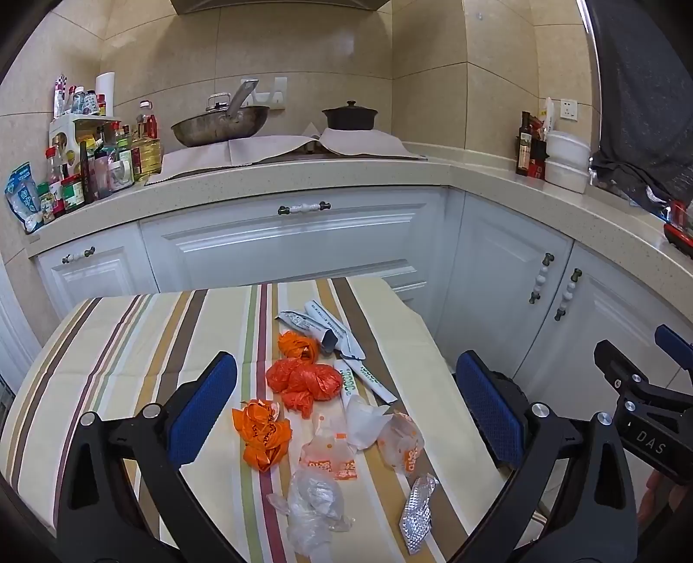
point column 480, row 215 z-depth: 61.3 centimeters
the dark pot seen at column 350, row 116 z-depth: 73.3 centimeters
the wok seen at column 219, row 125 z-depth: 56.2 centimeters
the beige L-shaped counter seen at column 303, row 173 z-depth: 52.6 centimeters
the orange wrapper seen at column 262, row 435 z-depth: 21.1 centimeters
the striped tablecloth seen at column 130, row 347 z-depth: 32.9 centimeters
